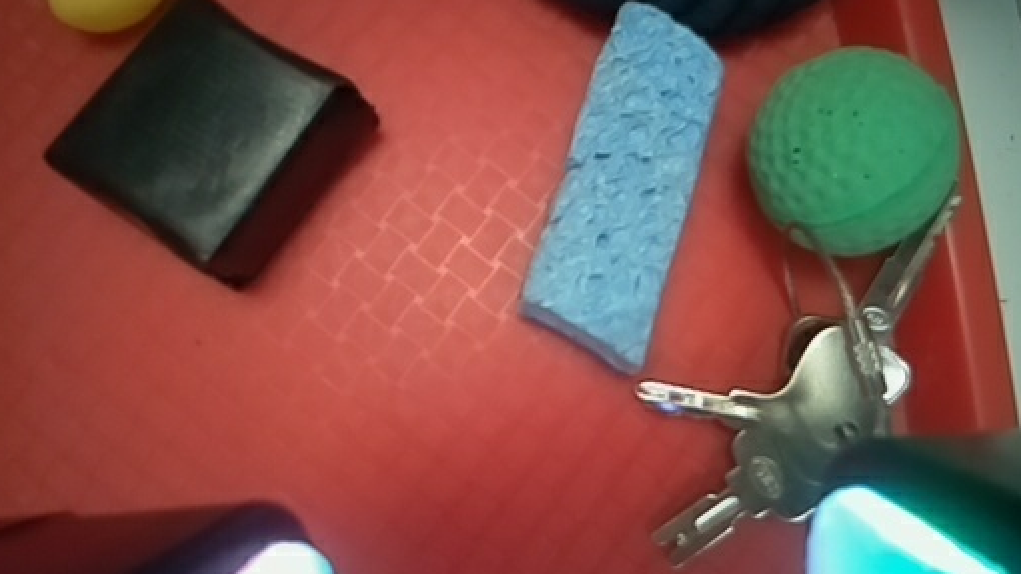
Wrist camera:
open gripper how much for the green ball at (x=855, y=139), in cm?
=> 3.8 cm
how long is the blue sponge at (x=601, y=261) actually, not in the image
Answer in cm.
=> Roughly 6.8 cm.
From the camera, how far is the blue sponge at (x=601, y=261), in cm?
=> Somewhere near 12.6 cm.
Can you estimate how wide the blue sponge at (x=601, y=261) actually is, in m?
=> About 0.025 m, judging by the image.
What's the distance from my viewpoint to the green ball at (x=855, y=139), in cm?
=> That's 11.5 cm.
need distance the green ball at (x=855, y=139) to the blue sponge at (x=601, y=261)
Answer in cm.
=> Looks like 5.0 cm.
